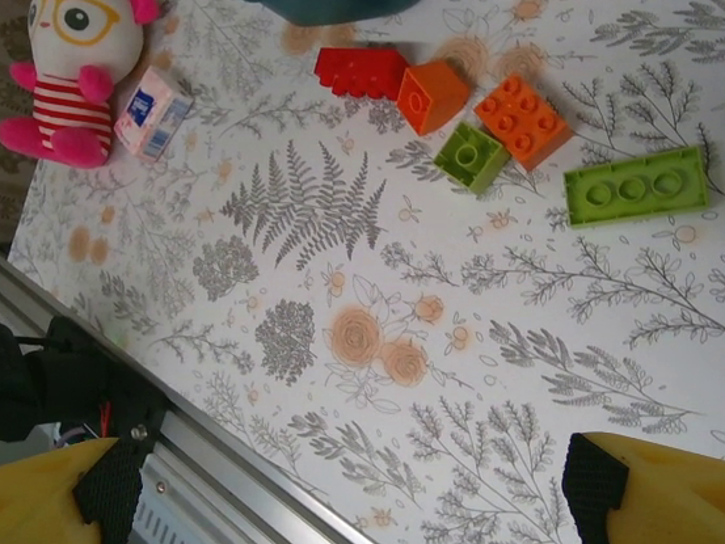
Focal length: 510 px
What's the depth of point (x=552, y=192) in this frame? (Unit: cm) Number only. 29.9
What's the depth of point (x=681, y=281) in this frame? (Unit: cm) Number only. 26.3
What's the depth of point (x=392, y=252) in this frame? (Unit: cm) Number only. 34.7
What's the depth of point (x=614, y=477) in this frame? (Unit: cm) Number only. 8.0
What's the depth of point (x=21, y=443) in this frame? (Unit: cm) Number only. 56.4
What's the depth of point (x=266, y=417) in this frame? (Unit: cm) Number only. 38.5
